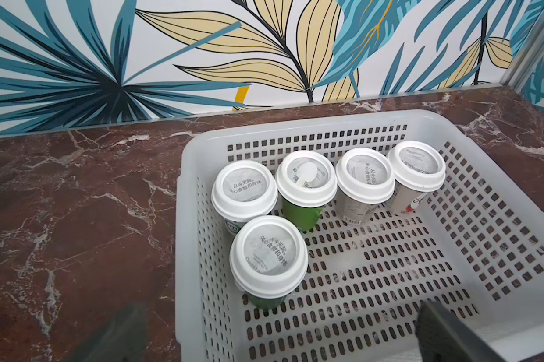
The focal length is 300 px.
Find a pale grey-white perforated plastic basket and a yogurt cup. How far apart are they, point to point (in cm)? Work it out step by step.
Pale grey-white perforated plastic basket: at (478, 253), depth ≈ 34.6 cm
Yogurt cup: at (268, 255), depth ≈ 27.4 cm
Offset in the image plane ≈ 24.5 cm
Depth offset = 34.6 - 27.4 = 7.2 cm
Distance = √(offset in the image plane² + depth offset²) = √(24.5² + 7.2²) = 25.5 cm
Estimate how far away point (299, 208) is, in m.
0.33
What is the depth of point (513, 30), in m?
0.67
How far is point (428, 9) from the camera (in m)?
0.57
